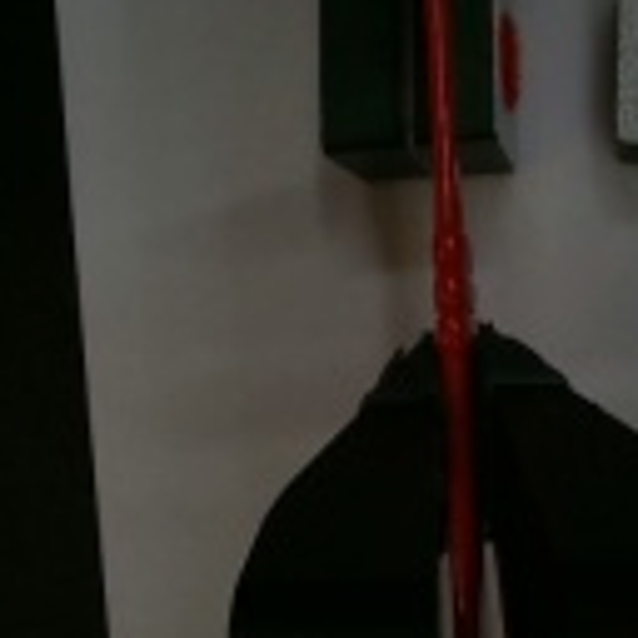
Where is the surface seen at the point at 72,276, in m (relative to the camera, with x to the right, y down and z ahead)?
(-0.069, -0.009, 0.229)

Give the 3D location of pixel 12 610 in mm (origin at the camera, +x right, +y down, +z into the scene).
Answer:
(-86, 61, 234)

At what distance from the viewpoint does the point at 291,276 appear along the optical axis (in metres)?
0.206

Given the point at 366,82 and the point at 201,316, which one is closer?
the point at 366,82

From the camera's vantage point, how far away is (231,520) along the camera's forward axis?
211 millimetres

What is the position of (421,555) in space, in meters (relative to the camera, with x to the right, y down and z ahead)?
(0.010, 0.018, 0.078)

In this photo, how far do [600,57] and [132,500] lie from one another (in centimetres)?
15.1

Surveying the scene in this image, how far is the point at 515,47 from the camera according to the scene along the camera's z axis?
0.587ft

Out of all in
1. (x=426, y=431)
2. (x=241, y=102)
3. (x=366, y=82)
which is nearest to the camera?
(x=426, y=431)

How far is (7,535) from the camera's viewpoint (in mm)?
235

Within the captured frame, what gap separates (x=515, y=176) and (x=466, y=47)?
0.038 m

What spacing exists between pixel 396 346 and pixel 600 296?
0.051 meters

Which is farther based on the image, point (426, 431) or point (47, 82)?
point (47, 82)

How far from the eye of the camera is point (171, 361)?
218 mm

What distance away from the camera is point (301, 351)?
205mm

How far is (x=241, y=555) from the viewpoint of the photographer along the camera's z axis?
21.0 cm

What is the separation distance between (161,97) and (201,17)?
0.020 meters

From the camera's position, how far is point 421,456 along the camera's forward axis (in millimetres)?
95

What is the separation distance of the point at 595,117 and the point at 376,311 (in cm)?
6.5

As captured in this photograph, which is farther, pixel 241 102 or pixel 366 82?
pixel 241 102

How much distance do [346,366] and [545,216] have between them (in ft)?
0.188

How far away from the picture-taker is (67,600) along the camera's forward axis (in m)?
0.228

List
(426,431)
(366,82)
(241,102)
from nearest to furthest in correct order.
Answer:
(426,431) → (366,82) → (241,102)
